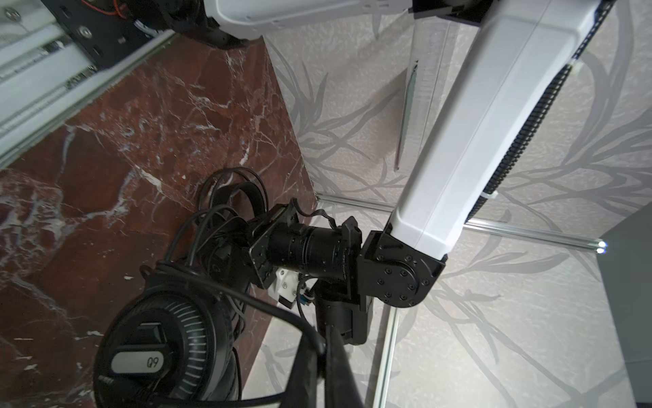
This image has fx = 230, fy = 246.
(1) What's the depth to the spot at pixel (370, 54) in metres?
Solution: 0.558 metres
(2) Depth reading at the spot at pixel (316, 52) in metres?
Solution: 0.598 metres
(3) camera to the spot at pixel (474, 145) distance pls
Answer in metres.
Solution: 0.174 metres
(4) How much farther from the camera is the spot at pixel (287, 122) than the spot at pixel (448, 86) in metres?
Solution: 0.138 metres
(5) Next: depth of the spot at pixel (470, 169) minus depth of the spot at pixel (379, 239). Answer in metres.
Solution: -0.055 metres
